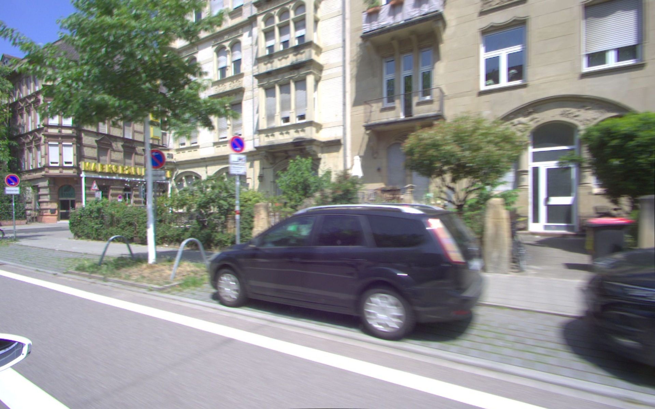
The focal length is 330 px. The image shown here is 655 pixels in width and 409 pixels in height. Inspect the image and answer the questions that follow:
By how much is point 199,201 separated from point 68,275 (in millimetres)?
4712

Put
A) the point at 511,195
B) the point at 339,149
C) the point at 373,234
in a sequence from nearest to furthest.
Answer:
the point at 373,234
the point at 511,195
the point at 339,149

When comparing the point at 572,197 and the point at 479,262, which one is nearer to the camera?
the point at 479,262

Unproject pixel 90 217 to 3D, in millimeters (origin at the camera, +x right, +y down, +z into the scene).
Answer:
(-11795, 318, 16665)

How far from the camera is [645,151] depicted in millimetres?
7274

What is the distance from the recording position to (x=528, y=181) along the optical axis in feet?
39.5

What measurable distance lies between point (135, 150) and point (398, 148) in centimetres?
3622

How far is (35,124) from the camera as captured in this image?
115 ft

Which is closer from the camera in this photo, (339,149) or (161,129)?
(161,129)

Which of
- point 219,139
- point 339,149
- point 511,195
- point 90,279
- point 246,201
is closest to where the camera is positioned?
point 90,279

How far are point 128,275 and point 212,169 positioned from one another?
14128 millimetres

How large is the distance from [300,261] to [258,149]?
538 inches

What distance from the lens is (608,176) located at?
321 inches

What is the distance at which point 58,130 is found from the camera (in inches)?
1266

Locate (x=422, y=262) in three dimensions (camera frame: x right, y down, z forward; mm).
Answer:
(1046, 549, 3698)

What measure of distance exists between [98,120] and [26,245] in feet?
39.6

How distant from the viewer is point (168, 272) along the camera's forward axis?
7.66 m

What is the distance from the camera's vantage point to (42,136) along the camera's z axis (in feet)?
111

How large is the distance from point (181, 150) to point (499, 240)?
20480 millimetres

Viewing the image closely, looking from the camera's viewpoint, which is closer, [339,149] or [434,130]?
[434,130]

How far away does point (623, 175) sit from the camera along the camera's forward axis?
7.77 m

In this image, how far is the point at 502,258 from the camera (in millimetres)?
6985

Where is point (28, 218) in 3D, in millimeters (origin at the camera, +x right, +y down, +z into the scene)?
(-28688, 684, 32059)
